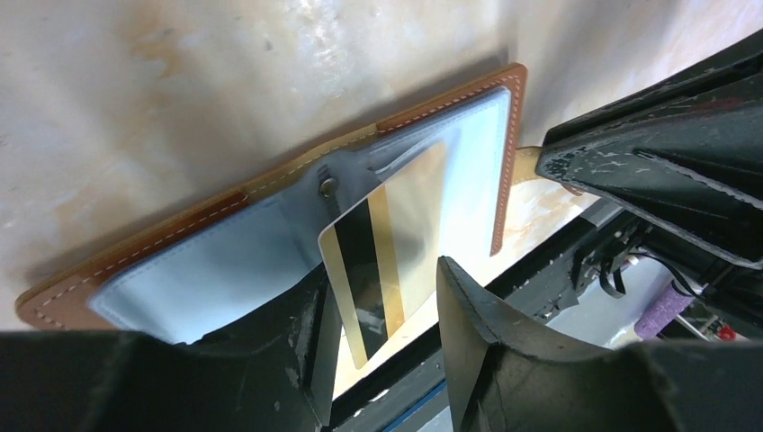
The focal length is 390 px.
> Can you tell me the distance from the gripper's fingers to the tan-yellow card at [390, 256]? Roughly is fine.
~15 mm.
